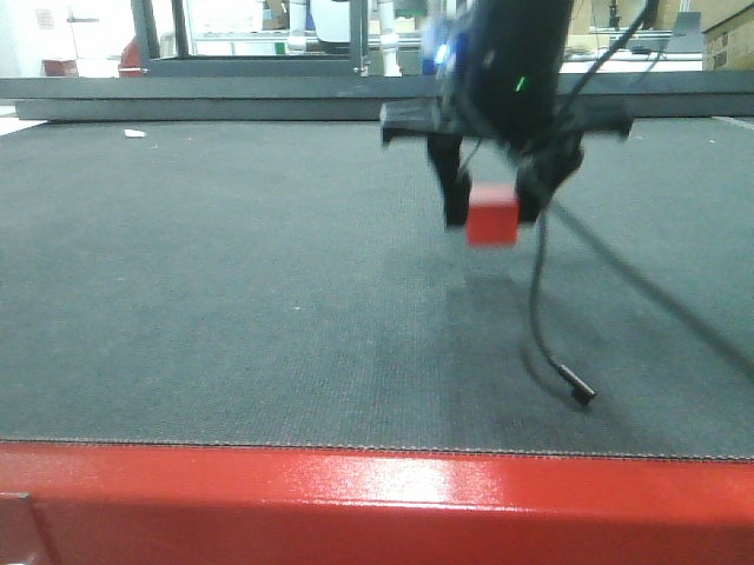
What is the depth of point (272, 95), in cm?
109.8
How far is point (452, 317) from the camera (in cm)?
38.6
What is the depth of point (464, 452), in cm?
26.8
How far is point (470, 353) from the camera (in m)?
0.344
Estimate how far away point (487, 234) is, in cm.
41.7
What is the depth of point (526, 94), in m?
0.339
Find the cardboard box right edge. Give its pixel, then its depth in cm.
(728, 45), 108.7 cm
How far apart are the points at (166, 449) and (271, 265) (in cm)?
22.7
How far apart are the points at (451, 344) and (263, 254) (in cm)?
21.4
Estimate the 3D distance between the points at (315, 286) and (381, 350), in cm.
10.8
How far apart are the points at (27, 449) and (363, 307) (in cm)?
21.4
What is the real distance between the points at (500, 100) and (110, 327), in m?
0.290
